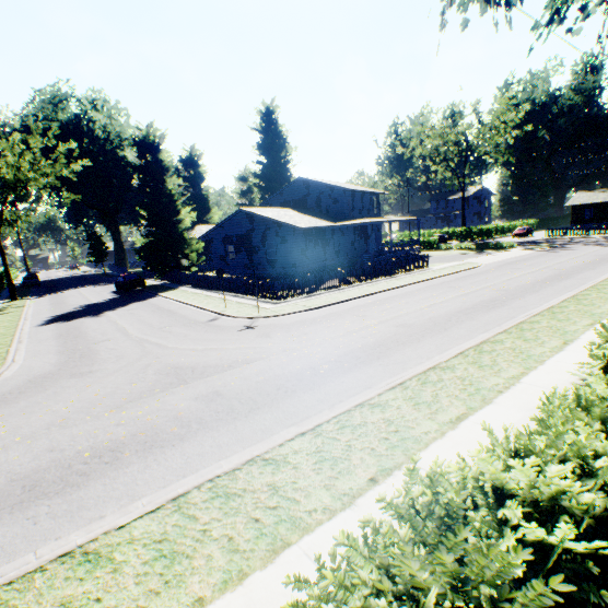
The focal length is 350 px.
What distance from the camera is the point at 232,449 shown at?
671 centimetres

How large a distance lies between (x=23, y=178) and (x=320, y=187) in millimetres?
28862

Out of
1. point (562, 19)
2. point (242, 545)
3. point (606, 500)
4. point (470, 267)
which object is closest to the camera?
point (606, 500)

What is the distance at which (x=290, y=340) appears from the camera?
1314 cm

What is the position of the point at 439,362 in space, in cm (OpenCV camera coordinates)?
(370, 159, 945)

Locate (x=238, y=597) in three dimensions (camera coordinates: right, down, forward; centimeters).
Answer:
(-70, 317, 382)

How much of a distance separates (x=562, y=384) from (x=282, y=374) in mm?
6772

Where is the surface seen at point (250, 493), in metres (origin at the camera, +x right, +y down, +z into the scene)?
(-0.79, 2.87, 5.34)

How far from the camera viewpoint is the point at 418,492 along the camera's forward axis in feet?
12.5

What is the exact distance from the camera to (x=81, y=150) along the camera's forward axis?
2077 inches

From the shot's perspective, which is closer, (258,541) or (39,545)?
(258,541)

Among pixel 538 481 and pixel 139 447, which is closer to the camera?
pixel 538 481

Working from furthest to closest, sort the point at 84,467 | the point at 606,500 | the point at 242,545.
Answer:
the point at 84,467, the point at 242,545, the point at 606,500

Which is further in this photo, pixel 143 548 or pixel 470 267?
pixel 470 267

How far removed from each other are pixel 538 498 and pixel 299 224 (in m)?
27.6

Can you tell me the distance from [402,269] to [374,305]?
1115cm

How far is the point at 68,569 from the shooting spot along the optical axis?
14.5ft

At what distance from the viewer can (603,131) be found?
7765cm

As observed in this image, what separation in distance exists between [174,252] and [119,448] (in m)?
30.9

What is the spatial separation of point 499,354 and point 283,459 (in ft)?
22.4

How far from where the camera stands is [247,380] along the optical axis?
9.90 metres

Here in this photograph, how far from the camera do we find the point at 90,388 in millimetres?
10452

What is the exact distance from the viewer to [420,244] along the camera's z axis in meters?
48.3
